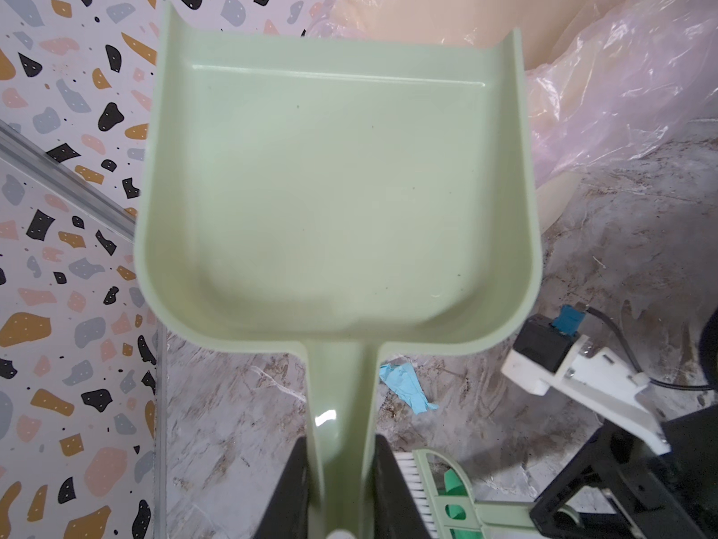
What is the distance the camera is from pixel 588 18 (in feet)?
0.61

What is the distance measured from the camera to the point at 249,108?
115mm

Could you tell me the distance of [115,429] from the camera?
41.8cm

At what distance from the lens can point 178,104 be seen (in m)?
0.11

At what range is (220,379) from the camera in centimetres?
43.5

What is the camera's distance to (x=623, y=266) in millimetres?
368

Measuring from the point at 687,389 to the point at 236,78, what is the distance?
0.44 metres

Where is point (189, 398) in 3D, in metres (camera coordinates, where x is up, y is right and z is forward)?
(-0.184, -0.258, 0.434)

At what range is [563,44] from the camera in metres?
0.18

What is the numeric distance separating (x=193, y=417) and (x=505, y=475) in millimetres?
406

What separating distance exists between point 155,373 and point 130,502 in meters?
0.19

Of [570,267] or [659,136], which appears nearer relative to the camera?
[659,136]

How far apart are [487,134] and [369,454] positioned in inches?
4.38

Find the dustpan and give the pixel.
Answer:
(332, 187)

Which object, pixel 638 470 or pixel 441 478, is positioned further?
pixel 441 478

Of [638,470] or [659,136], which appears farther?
[659,136]

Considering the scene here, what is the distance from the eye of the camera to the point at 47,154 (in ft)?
1.51

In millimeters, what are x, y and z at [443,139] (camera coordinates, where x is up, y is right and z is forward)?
(46, 31, 120)
